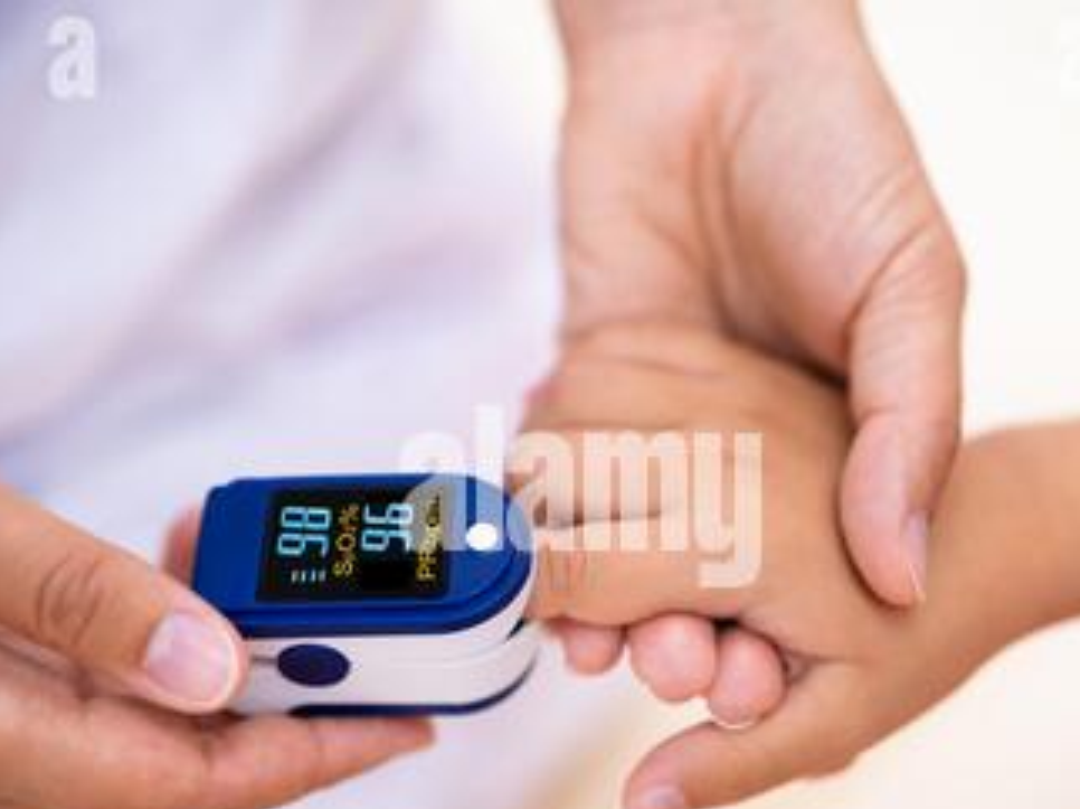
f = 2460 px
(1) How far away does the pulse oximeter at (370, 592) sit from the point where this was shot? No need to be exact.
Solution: The depth is 39 cm.
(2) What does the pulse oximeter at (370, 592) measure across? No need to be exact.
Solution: Somewhere near 4 cm.
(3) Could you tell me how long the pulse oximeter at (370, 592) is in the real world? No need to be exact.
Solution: close to 6 cm
